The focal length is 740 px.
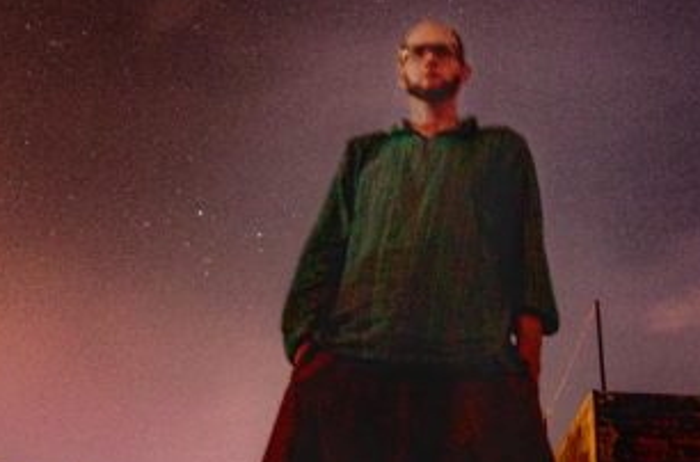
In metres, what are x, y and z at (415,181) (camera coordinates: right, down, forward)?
(0.29, -0.20, 2.98)

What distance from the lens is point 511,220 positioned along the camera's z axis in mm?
2906

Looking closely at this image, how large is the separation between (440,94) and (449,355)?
1224mm

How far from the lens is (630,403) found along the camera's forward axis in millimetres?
12386

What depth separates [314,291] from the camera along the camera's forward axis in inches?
114

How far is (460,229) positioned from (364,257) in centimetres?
38

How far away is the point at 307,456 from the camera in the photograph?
2474mm

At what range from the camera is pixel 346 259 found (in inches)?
117

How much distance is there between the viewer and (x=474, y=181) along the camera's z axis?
9.63 ft

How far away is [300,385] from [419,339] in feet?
1.42

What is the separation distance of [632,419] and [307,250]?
1085cm

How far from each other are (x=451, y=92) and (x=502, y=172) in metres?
0.48

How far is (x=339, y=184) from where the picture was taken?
10.5 feet

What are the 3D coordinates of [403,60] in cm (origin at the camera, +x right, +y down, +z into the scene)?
(27, -78, 330)

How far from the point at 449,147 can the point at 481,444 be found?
4.06 feet

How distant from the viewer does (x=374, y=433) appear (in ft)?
7.97

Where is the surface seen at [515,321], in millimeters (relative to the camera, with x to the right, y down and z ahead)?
(627, 325, 2680)

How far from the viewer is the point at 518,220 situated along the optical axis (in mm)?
2907
